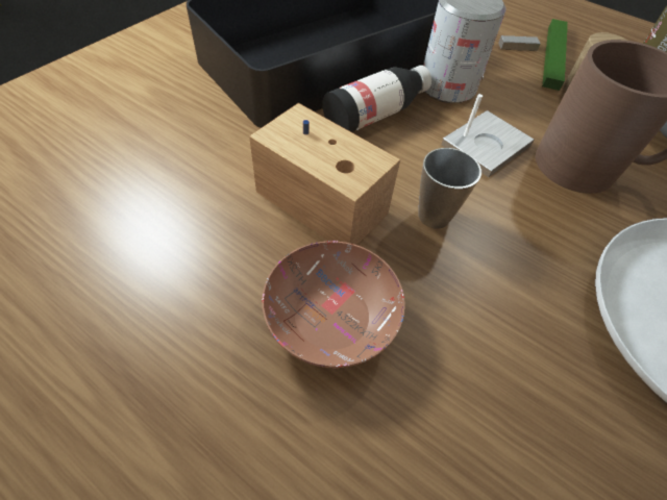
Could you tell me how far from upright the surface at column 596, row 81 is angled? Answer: 0 deg.
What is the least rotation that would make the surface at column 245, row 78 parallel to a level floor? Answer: 90 deg.
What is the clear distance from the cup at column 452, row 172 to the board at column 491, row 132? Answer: 3 inches.
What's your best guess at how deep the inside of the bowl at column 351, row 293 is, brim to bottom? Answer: 1 inch.
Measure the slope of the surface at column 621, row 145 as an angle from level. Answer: 89 deg.
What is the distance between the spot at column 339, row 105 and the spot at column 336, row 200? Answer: 6 inches.
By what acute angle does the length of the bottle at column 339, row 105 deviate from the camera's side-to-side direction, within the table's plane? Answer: 36 deg.
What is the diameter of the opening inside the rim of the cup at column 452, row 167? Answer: 2 inches.
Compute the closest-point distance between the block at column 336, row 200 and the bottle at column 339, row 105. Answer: 2 inches.
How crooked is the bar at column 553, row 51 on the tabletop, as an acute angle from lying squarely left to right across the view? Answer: 71 deg.
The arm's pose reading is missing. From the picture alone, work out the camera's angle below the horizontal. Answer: 54 deg.
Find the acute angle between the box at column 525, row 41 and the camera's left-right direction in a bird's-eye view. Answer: 1 deg.
